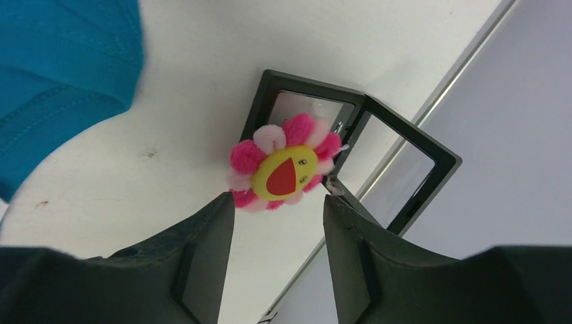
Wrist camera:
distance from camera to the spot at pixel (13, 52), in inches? I'd say 3.7 in.
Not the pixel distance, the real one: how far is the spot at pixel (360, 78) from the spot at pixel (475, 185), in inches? I get 6.3 in.
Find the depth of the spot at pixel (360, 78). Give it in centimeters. The camera is 18.0 cm from the spot at pixel (360, 78).
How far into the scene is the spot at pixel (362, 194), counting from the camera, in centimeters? Approximately 28.7 cm.
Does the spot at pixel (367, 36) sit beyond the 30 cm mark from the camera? Nope.
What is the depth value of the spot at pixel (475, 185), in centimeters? Estimated at 25.7 cm.
